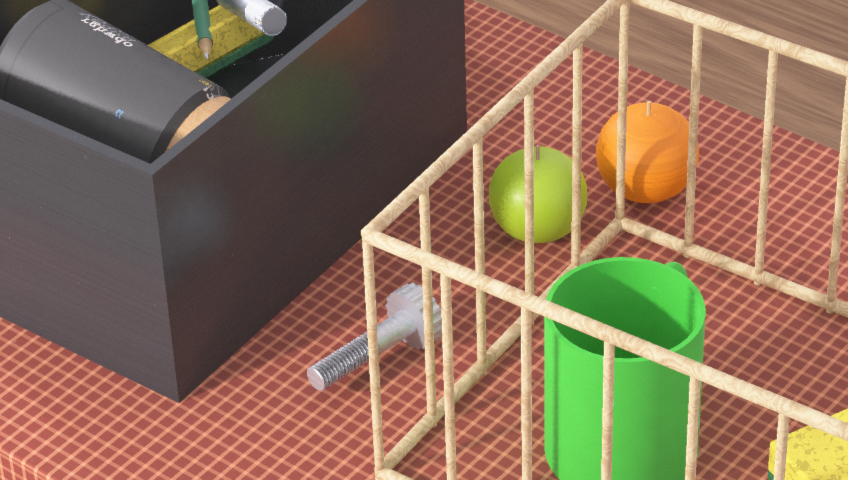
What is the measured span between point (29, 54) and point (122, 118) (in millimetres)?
74

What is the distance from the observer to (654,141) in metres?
1.66

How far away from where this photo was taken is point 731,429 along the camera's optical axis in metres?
1.53

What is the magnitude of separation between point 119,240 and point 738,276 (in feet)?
1.27

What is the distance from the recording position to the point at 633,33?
330.1 cm

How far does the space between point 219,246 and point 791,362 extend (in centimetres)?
34.4

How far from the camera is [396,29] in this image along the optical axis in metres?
1.62

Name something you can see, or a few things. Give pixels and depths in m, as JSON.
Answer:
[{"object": "bolt", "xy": [389, 335], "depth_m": 1.567}, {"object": "jar", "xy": [102, 81], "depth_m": 1.540}]

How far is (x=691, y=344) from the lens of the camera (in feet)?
4.71

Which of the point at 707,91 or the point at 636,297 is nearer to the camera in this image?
the point at 636,297

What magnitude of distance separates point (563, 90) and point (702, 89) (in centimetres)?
143.9

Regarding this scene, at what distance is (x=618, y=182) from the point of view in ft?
5.41

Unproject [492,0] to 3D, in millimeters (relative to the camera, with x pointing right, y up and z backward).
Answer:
(87, 303, -3366)

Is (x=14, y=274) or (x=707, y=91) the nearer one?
(x=14, y=274)

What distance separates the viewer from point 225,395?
156.6 centimetres

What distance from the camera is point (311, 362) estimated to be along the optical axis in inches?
62.47

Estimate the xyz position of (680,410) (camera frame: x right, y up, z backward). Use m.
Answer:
(0.141, -0.093, -1.460)

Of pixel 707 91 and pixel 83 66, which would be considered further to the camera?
pixel 707 91
